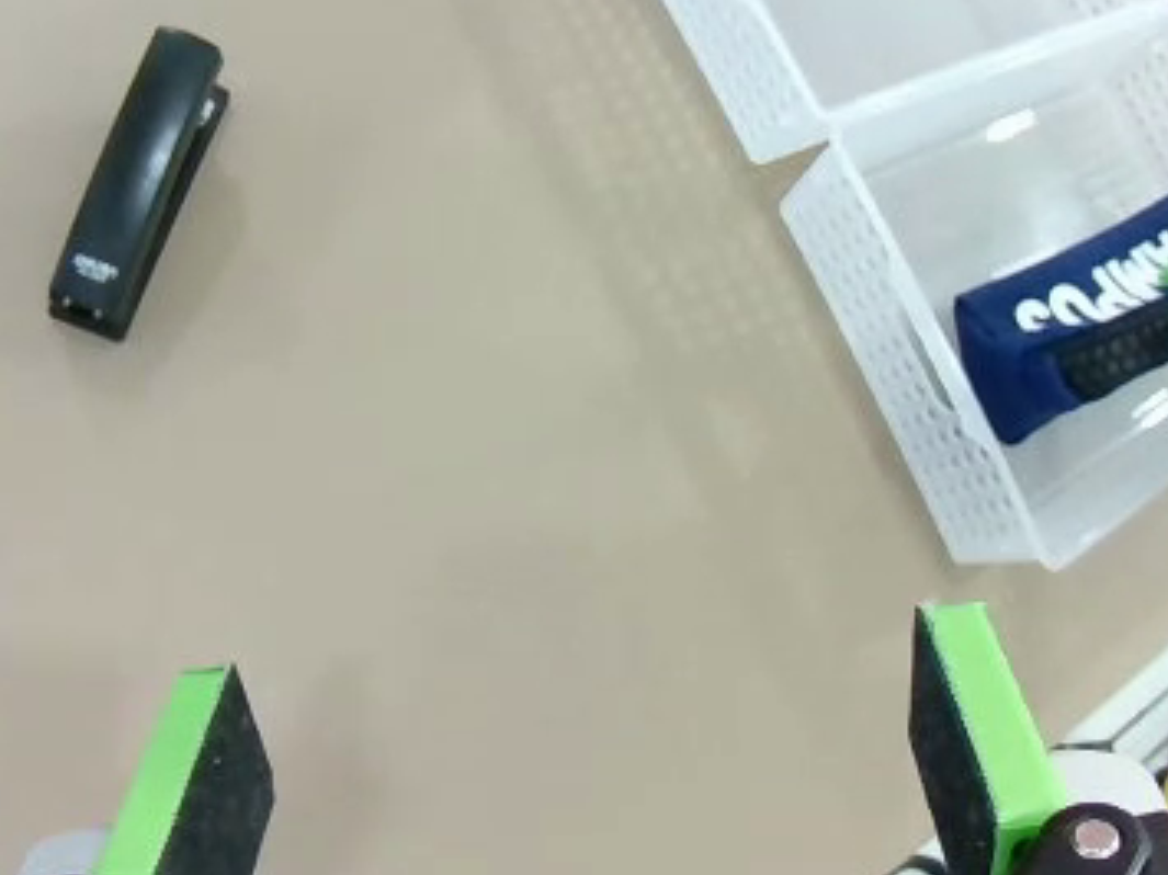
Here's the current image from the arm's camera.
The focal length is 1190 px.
- If one person said the pouch is left of the stapler and another said the stapler is left of the pouch, which claim would be right, the second claim or the first claim?
- The second claim
- Does the stapler appear somewhere other than right of the photo's centre?
- Yes
